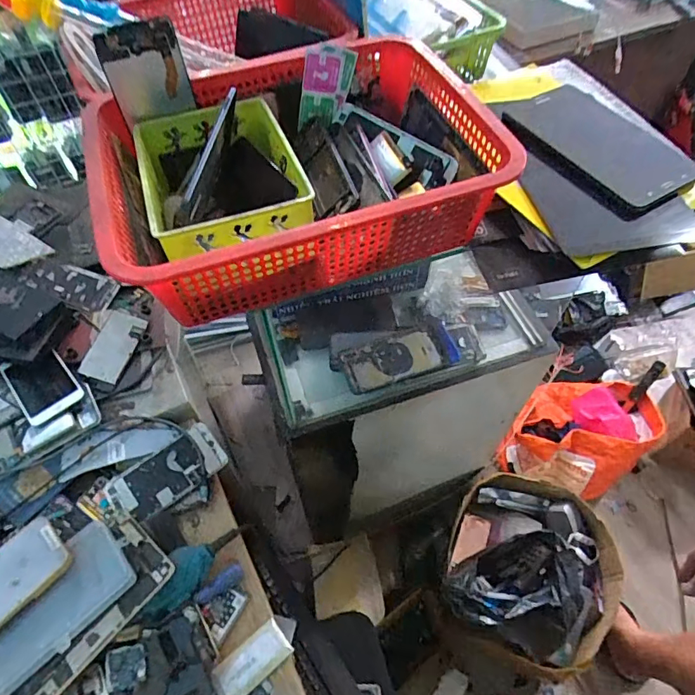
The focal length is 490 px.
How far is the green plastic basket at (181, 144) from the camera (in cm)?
45.3
